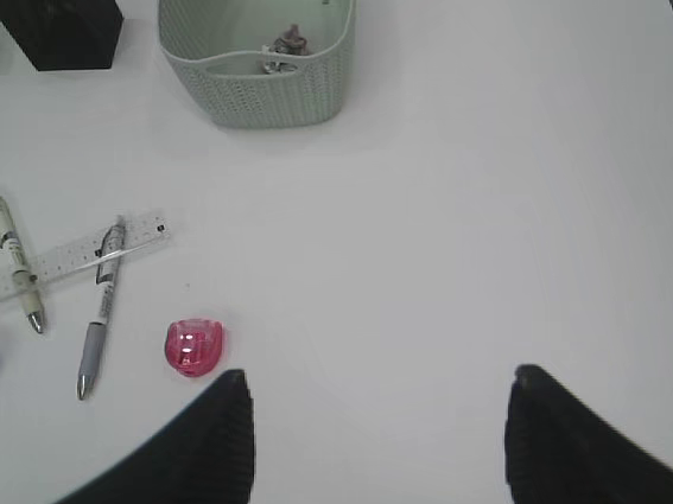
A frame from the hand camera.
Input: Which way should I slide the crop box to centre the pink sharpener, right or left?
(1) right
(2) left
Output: (2) left
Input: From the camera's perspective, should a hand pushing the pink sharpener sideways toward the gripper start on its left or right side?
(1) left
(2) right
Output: (1) left
